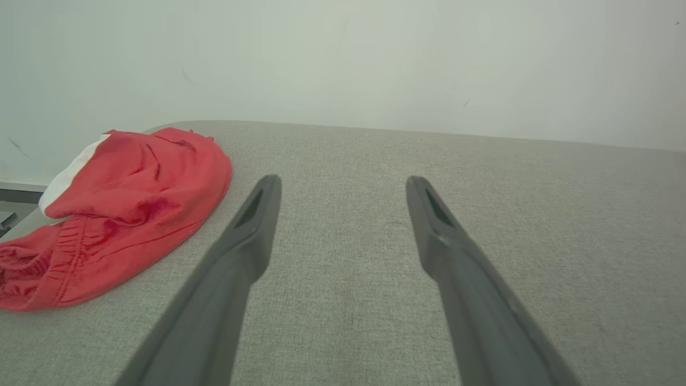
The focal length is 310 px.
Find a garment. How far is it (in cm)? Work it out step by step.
Position in the image: (118, 213)
Endpoints: (6, 310), (201, 135)
Apparent size = √((201 - 6)² + (310 - 135)²) = 262 px
True size ≈ 21.5 cm
Distance from the camera = focal length × true size / apparent size = 310 × 21.5 / 262 = 25.4 cm
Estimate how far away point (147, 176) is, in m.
0.28
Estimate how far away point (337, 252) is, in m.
0.26
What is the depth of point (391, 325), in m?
0.21
